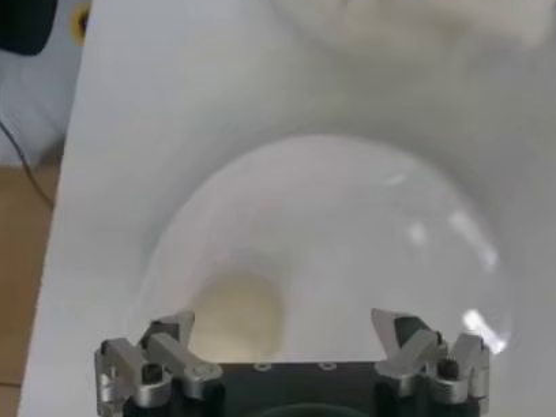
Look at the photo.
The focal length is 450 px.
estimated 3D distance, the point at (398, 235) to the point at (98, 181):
25.8 centimeters
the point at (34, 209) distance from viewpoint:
109.5 centimeters
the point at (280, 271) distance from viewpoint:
37.8 centimeters
